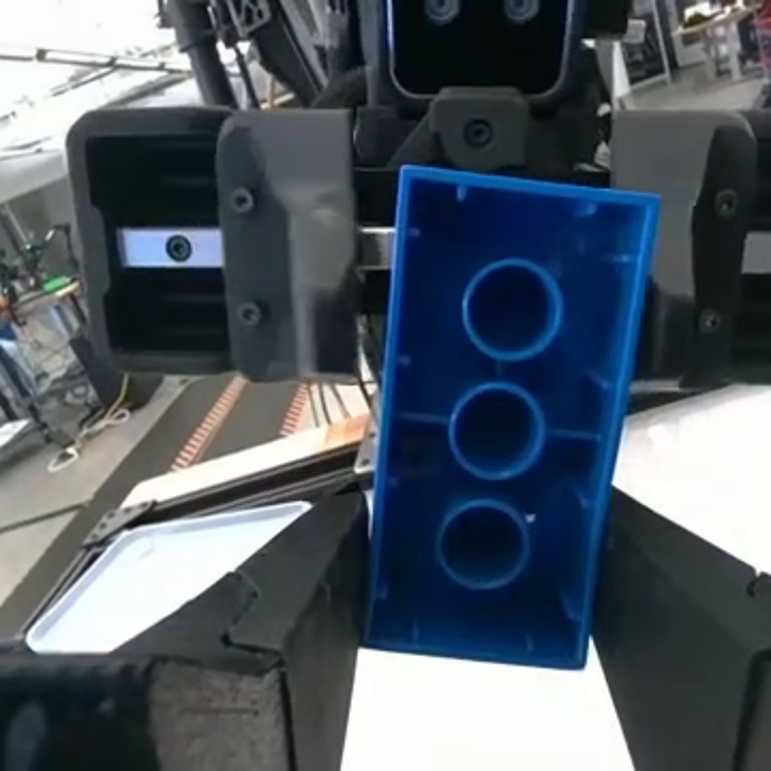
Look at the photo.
> The length of the blue block @ (521, 266) is what?
(A) 4.1 cm
(B) 6.5 cm
B
> For my lab report, what is the width of the blue block @ (521, 266)?
(A) 6.0 cm
(B) 1.7 cm
(C) 3.2 cm
C
